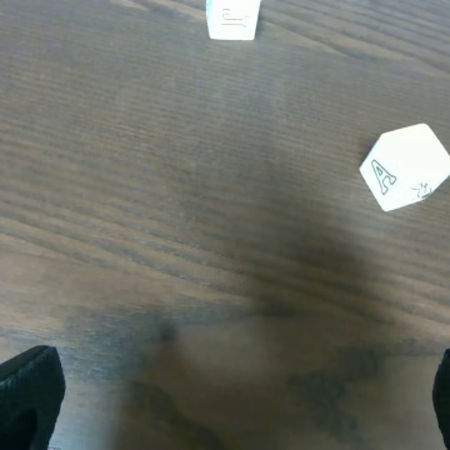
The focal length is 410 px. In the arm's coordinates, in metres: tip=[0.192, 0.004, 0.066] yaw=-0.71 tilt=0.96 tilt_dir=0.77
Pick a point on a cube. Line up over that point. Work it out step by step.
Cube: at (408, 166)
Spot straight below the gripper: (215, 401)
Offset right in the image ≈ 0.086 m
Offset up in the image ≈ 0.104 m
Image right, in the arm's axes = (cos(yaw), sin(yaw)) = (cos(-0.71), sin(-0.71)) = (0.758, -0.652)
Image up, in the arm's axes = (-sin(yaw), cos(yaw)) = (0.652, 0.758)
Move = offset right · image right + offset up · image up = 0.086 · (0.758, -0.652) + 0.104 · (0.652, 0.758) = (0.133, 0.023) m
Target = tip + move = (0.192, 0.004) + (0.133, 0.023) = (0.325, 0.027) m
Length of the move = √(0.133² + 0.023²) = 0.135 m
Lined up already (within 0.02 m)? 0.135 ≥ 0.02, so no
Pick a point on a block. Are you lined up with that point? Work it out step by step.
Block: at (238, 25)
Spot straight below the gripper: (215, 401)
Offset right in the image ≈ 0.003 m
Offset up in the image ≈ 0.217 m
Image right, in the arm's axes = (cos(yaw), sin(yaw)) = (cos(-0.71), sin(-0.71)) = (0.758, -0.652)
Image up, in the arm's axes = (-sin(yaw), cos(yaw)) = (0.652, 0.758)
Move = offset right · image right + offset up · image up = 0.003 · (0.758, -0.652) + 0.217 · (0.652, 0.758) = (0.144, 0.163) m
Target = tip + move = (0.192, 0.004) + (0.144, 0.163) = (0.336, 0.167) m
Length of the move = √(0.144² + 0.163²) = 0.217 m
Lined up (within 0.02 m)? 0.217 ≥ 0.02, so no
